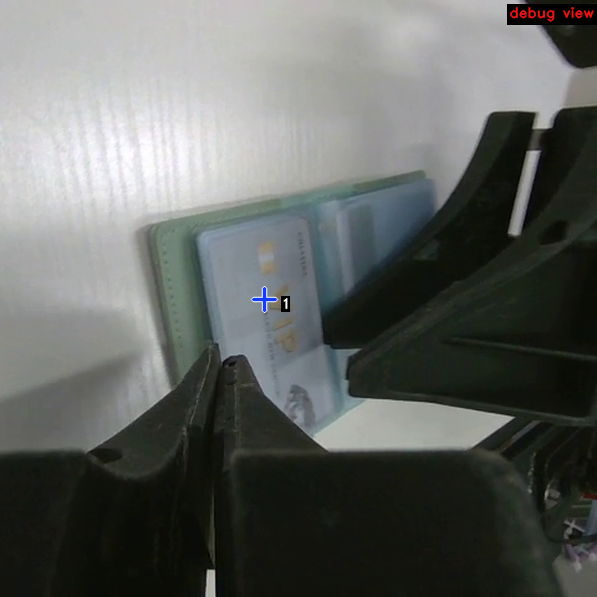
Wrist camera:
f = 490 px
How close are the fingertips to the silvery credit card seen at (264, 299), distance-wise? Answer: About 47 millimetres.
